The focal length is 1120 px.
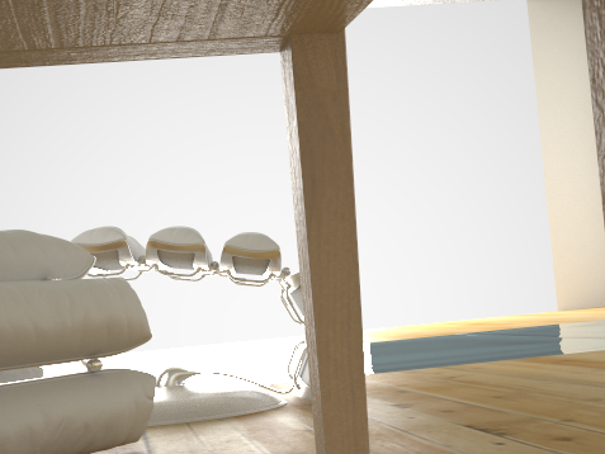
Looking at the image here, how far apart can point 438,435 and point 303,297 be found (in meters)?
1.08

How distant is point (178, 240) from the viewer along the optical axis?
236 cm

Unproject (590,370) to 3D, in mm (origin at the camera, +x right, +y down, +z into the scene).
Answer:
(698, 350, 2741)

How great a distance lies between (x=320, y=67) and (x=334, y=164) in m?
0.06

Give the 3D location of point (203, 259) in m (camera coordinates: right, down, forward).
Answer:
(-0.21, 0.07, 2.39)

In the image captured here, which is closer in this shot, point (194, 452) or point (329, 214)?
point (329, 214)

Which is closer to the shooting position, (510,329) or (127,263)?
(127,263)

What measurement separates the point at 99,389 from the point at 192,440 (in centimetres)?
27

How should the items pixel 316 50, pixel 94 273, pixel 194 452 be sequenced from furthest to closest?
pixel 94 273 → pixel 194 452 → pixel 316 50

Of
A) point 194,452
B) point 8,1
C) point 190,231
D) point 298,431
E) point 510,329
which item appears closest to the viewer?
point 8,1

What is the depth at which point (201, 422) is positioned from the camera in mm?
2307

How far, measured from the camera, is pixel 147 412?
189 cm

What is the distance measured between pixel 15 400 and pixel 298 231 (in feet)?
3.30

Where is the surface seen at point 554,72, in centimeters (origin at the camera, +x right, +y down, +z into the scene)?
(197, -120, 892)

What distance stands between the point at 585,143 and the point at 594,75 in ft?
29.0

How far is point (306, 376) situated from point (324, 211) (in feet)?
5.91

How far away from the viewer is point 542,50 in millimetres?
8914

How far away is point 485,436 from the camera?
5.53ft

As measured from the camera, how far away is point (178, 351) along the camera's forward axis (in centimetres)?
729

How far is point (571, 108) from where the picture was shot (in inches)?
351

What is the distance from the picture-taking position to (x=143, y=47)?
0.69 metres

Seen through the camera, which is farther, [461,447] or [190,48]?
[461,447]

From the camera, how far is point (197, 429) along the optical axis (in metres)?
2.18
